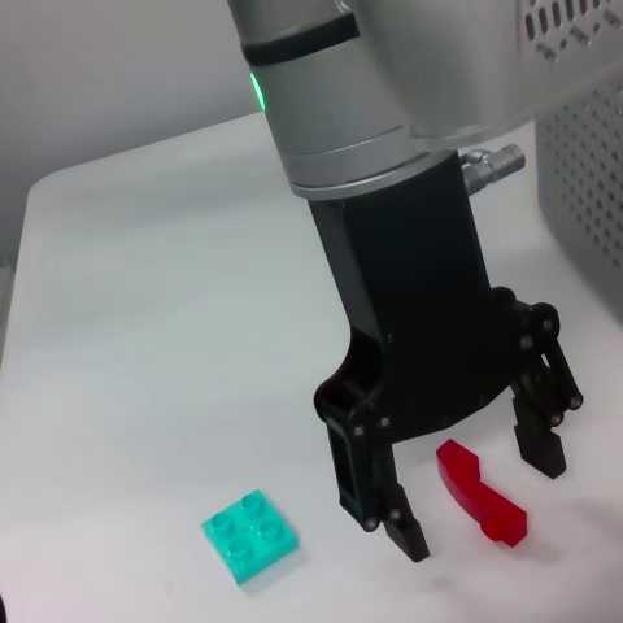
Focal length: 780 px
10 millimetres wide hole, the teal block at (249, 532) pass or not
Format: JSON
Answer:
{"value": false}
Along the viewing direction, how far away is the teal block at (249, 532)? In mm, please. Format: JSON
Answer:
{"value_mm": 339}
